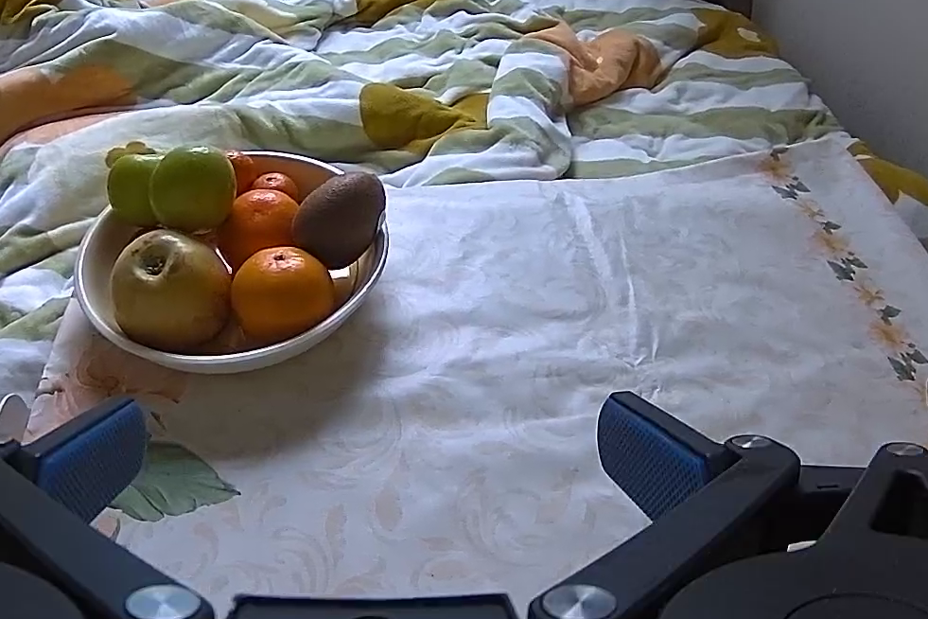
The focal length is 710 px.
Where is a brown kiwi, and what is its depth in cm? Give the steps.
Position in the image: (336, 221)
Opposite edges: (314, 255), (369, 174)
Size in pixels = sqrt((369 - 314)**2 + (255 - 174)**2) = 98 px
Actual size ~ 5.7 cm
Depth = focal length * actual size / size in pixels = 710 * 5.7 / 98 = 41.3 cm
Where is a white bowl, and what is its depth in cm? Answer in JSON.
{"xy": [99, 242], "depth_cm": 43.0}
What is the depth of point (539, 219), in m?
0.481
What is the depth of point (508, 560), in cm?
29.6
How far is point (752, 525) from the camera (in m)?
0.077
